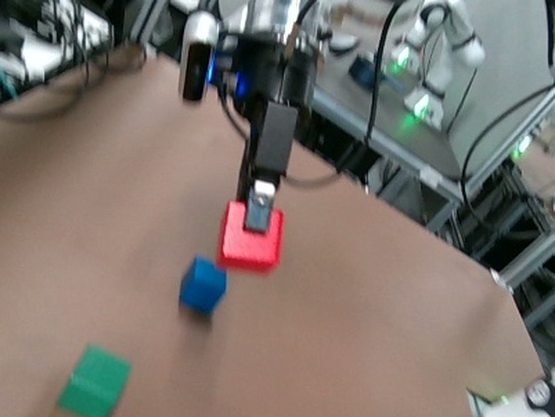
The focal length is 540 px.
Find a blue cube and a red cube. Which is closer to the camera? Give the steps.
Blue cube: at (202, 284), depth ~ 72.2 cm
Red cube: at (249, 236), depth ~ 49.4 cm
Compare the depths: 49.4 < 72.2
Closer to the camera: red cube
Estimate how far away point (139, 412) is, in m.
0.578
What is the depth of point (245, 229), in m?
0.493
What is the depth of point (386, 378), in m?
0.877
